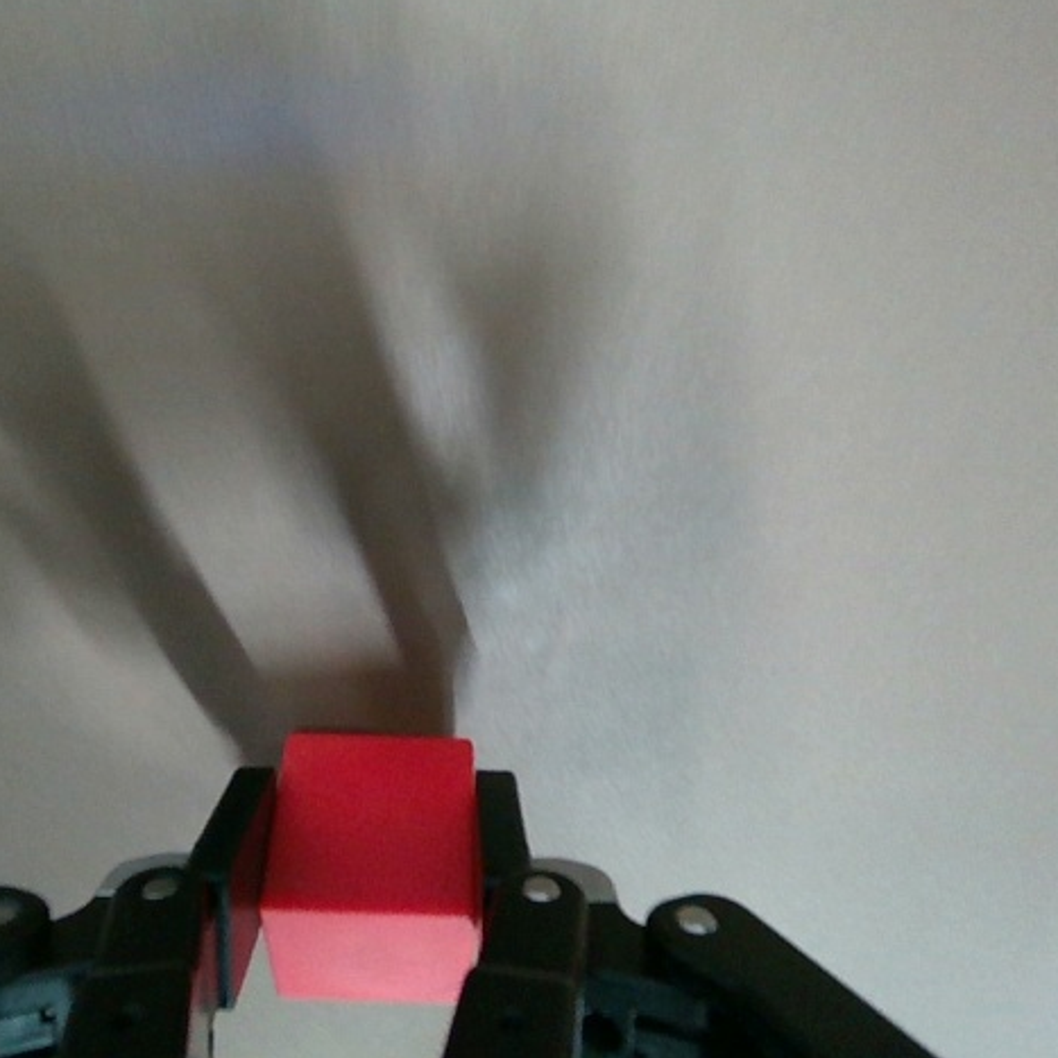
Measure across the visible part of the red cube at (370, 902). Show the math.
Actual span ≈ 4.5 cm
Edge pixels: (367, 1000), (377, 738)
Span in the image = √((377 − 367)² + (1000 − 738)²) = 262 px
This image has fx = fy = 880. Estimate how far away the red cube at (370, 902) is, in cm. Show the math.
Distance = focal length × actual span ÷ span in the image = 880 × 4.5 ÷ 262 = 15.1 cm
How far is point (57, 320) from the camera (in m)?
0.131
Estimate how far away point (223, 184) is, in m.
0.124
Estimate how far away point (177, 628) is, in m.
0.162
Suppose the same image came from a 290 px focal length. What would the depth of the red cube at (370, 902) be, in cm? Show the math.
Distance = focal length × actual span ÷ span in the image = 290 × 4.5 ÷ 262 = 5.0 cm
